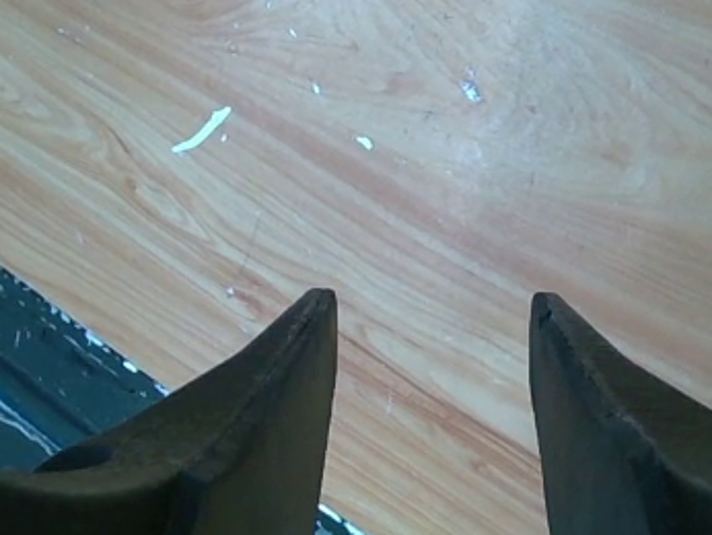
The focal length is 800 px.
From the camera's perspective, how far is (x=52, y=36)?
0.338 metres

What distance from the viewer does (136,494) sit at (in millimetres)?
54

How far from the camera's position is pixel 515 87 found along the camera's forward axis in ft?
0.783

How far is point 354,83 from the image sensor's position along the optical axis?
0.267 m

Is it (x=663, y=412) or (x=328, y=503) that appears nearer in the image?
(x=663, y=412)

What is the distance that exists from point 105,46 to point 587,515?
0.288m

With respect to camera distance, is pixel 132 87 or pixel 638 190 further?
pixel 132 87

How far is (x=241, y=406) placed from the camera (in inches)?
3.70

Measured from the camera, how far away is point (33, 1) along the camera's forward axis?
339mm

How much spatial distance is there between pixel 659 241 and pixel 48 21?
260 mm

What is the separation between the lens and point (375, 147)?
269 millimetres

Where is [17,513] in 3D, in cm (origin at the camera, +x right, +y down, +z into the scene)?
(-1.8, 1.3, 4.5)

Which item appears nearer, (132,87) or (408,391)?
(408,391)

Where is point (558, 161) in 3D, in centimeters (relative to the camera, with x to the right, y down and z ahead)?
(6.2, -3.2, 23.7)

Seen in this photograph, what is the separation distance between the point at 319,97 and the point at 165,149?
0.249ft

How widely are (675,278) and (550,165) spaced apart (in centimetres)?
5.0

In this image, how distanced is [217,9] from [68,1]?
77mm

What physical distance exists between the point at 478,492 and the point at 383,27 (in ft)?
0.527

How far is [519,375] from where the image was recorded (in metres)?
0.261

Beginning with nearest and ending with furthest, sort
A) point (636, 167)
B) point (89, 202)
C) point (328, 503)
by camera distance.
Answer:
point (636, 167) < point (328, 503) < point (89, 202)

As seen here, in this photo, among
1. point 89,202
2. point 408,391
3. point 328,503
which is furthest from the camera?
point 89,202

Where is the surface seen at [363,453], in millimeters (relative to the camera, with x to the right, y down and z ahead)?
(4, 68, 301)

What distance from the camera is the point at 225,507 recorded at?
0.074 metres
